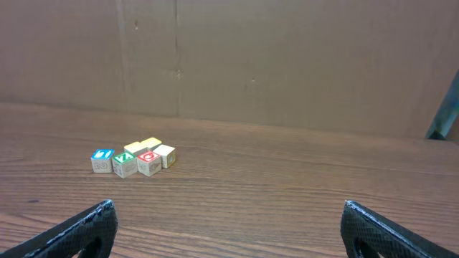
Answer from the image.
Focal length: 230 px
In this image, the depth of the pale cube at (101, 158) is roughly 39 centimeters.
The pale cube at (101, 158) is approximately 3 centimeters in width.
